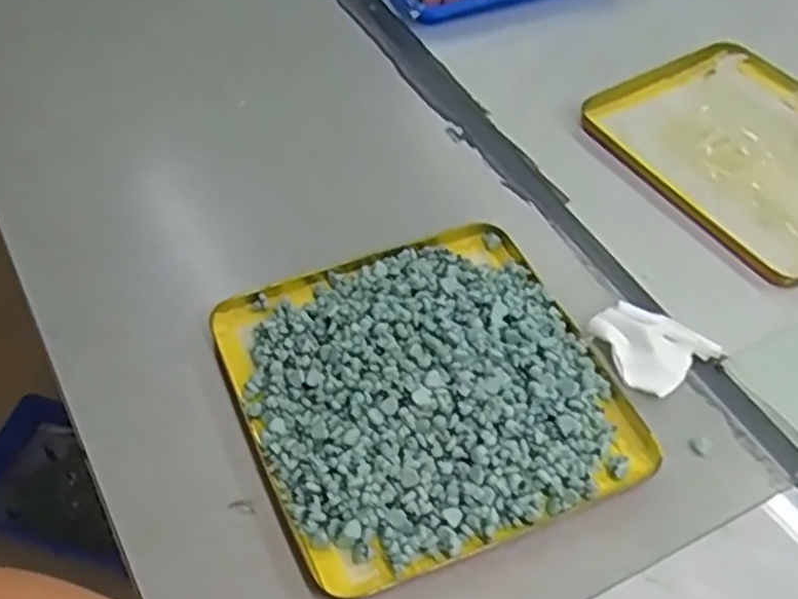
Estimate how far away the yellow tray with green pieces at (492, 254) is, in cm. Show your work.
Edges: (278, 508), (613, 376)
True size ≈ 24.2 cm
Size in the image = √((613 - 278)² + (508 - 376)²) = 360 px
Focal length ≈ 760 px
Depth = focal length · true size / size in the image = 760 · 24.2 / 360 = 51.1 cm
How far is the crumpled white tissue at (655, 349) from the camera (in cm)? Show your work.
Edges: (587, 324), (722, 356)
True size ≈ 9.9 cm
Size in the image = √((722 - 587)² + (356 - 324)²) = 139 px
Depth = focal length · true size / size in the image = 760 · 9.9 / 139 = 54.1 cm
